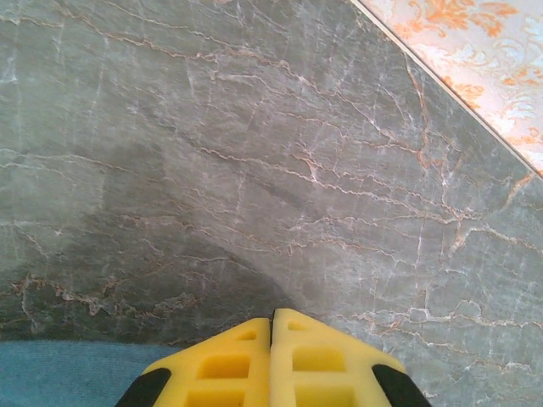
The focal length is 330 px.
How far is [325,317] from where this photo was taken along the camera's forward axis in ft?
0.705

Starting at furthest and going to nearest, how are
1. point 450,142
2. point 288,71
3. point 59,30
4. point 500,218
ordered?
point 500,218 > point 450,142 > point 288,71 > point 59,30

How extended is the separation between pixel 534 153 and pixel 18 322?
36.3 cm

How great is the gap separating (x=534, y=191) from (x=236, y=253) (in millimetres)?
262

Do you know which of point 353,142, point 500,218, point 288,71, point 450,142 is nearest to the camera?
point 288,71

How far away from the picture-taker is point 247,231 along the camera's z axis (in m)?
0.189

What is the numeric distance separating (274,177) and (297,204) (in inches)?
0.87

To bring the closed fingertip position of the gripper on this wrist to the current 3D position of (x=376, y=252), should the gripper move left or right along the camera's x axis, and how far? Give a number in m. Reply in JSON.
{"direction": "right", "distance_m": 0.072}

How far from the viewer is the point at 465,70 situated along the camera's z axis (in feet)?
0.742

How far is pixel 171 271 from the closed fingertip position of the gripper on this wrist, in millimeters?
97

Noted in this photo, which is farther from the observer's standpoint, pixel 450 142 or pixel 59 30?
pixel 450 142

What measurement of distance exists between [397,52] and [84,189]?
20.1 centimetres

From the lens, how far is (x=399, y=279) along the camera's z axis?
9.22 inches

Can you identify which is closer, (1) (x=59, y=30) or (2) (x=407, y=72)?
(1) (x=59, y=30)

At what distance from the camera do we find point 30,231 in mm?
151

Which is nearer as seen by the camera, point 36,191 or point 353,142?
point 36,191

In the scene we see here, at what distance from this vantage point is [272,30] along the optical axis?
0.182 meters

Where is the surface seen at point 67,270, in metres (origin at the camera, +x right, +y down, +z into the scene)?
(-0.095, 0.032, 0.158)

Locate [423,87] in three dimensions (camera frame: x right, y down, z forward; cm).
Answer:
(10.6, -7.9, 22.4)

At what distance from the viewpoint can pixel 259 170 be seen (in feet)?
0.616

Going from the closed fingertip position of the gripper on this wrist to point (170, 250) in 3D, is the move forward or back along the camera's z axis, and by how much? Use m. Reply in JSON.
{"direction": "forward", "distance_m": 0.081}

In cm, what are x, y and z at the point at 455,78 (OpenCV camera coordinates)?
(13.1, -8.8, 23.1)

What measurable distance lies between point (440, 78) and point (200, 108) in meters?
0.171

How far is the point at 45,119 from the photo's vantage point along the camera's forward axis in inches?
5.85

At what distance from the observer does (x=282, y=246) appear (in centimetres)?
19.8

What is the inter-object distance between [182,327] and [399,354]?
0.527ft

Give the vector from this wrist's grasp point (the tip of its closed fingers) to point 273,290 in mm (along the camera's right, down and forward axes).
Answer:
(3, 17, 106)
